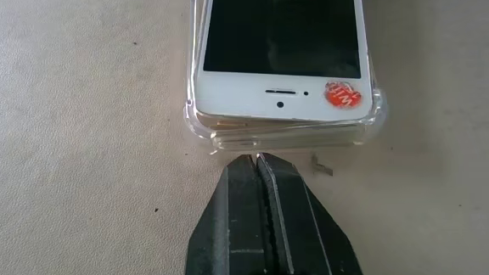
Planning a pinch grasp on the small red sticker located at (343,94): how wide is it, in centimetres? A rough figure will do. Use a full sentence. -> In reality, the small red sticker located at (343,94) is 1 centimetre wide.
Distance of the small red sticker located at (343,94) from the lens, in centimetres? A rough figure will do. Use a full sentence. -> Relative to the camera, the small red sticker located at (343,94) sits at a depth of 10 centimetres.
